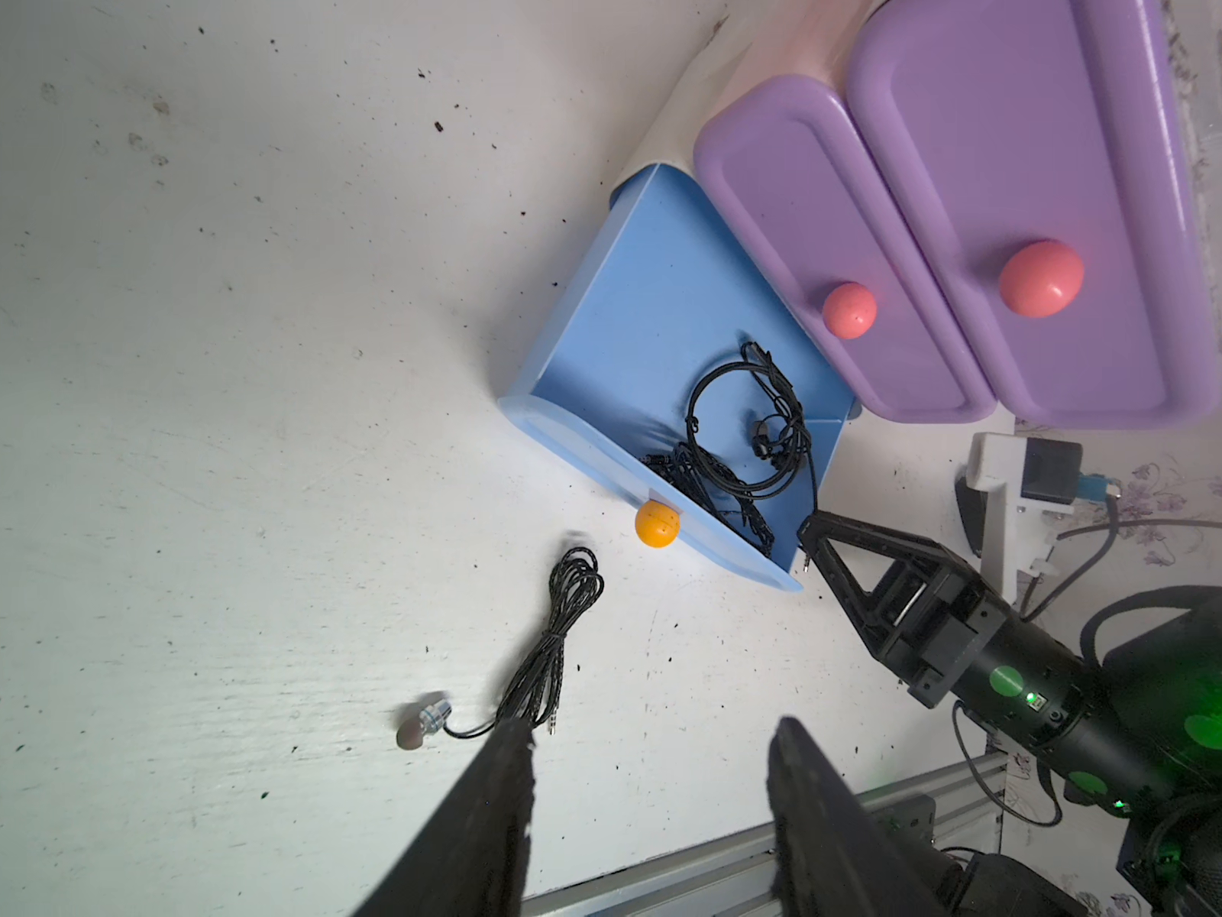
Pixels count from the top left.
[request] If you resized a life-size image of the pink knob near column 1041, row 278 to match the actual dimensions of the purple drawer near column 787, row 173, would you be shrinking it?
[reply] No.
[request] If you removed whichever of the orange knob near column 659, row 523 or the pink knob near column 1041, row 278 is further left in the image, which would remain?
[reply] The pink knob.
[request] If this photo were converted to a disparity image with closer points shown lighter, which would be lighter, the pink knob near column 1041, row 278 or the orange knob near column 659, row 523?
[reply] The pink knob.
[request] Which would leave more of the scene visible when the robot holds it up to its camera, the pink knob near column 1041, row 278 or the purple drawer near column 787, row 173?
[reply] The pink knob.
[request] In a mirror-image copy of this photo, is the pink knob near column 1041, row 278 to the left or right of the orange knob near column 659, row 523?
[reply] Left.
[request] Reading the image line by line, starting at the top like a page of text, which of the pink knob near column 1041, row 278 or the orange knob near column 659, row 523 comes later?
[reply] The orange knob.
